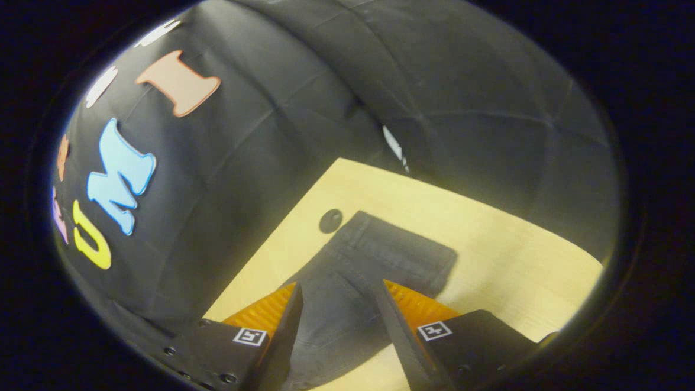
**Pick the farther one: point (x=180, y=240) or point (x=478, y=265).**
point (x=180, y=240)

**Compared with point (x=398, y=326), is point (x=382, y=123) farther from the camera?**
yes

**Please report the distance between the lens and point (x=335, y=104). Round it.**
51 centimetres

